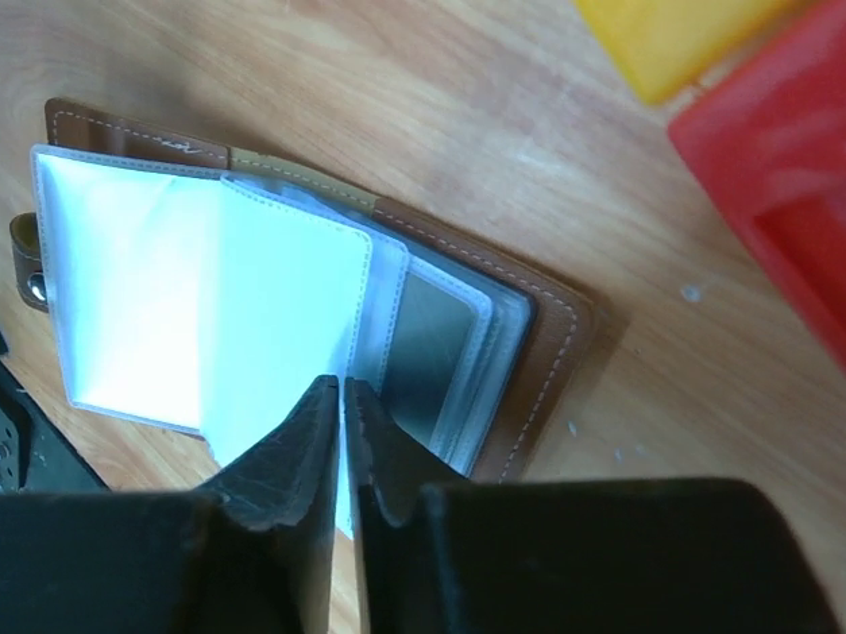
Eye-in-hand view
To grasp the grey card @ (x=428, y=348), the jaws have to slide right.
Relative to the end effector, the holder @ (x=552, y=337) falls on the right.
